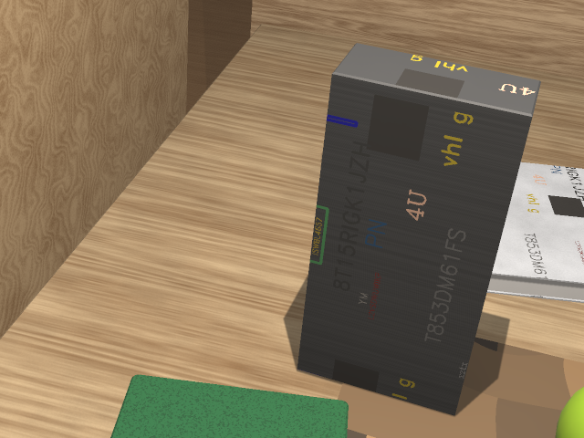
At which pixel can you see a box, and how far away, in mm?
(410, 220), 403 mm

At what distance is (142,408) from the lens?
1.324 feet

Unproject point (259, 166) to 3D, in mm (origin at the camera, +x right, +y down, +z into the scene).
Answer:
(-24, -39, 655)

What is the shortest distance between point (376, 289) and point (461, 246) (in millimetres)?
50

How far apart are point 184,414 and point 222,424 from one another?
0.059ft

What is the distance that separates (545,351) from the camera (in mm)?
504

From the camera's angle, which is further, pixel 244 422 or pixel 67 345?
pixel 67 345

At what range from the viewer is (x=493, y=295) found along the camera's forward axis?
54.5 cm

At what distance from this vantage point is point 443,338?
430 millimetres

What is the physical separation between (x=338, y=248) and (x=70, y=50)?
35.5 cm

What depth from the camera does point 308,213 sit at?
0.61m

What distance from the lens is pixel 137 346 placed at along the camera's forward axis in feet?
1.57

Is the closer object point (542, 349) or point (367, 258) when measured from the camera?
point (367, 258)

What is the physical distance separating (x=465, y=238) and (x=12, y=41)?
1.167 ft

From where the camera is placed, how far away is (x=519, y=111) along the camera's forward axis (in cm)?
36.1

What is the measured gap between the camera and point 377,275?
1.391ft

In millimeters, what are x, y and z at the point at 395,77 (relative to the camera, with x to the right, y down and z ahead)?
(45, -61, 380)

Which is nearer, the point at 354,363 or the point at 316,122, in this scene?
the point at 354,363
